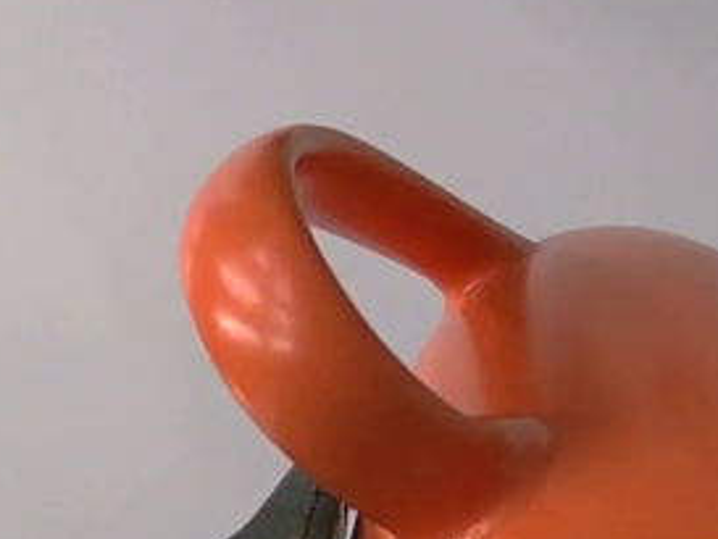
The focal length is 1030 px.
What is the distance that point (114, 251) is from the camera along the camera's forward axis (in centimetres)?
57.1

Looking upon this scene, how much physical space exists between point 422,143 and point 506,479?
486mm

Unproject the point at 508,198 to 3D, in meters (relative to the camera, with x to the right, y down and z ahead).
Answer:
(0.084, -0.039, 0.574)

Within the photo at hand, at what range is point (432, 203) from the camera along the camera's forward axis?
5.27 inches

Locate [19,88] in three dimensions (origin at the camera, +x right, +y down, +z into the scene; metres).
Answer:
(-0.183, -0.097, 0.568)

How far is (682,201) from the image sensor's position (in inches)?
22.63

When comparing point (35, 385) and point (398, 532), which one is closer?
point (398, 532)

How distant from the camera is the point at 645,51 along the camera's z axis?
573 millimetres

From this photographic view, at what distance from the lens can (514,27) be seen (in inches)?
22.50

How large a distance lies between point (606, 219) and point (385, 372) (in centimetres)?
50.5

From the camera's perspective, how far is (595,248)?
137 millimetres

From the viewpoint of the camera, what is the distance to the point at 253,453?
0.575 meters

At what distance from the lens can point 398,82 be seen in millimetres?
572

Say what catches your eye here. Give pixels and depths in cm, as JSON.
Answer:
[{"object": "mug", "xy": [690, 421], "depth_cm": 9.4}]

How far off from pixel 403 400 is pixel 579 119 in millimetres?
506

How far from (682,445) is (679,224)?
20.01 inches

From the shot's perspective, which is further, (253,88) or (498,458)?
(253,88)

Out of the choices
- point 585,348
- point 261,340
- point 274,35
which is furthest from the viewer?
point 274,35
